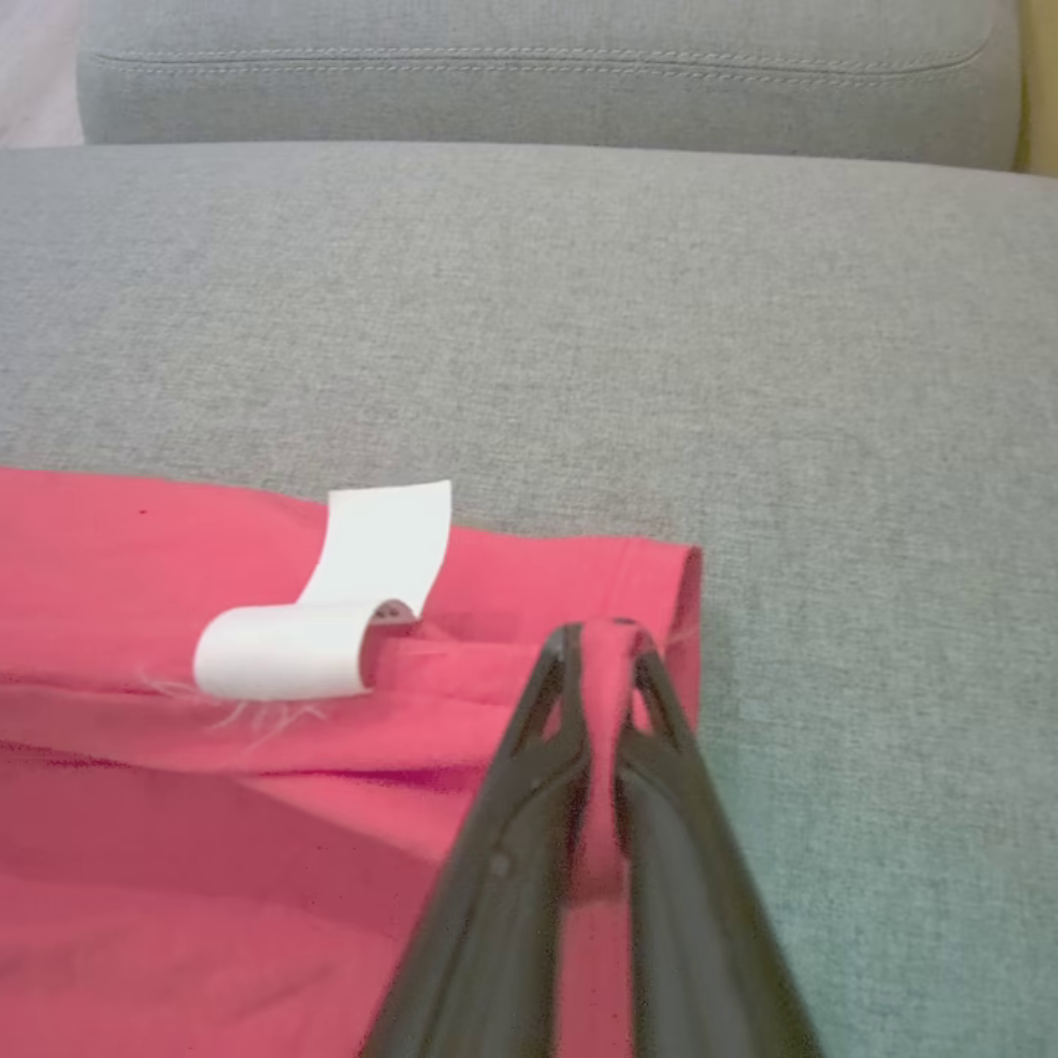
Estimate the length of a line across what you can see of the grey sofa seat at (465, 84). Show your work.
Actual size ~ 52.0 cm
Edge pixels: (80, 84), (1019, 84)
Size in pixels = 1019 - 80 = 939 px
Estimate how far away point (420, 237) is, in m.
0.247
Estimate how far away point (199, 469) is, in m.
0.198
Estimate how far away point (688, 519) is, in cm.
18.9
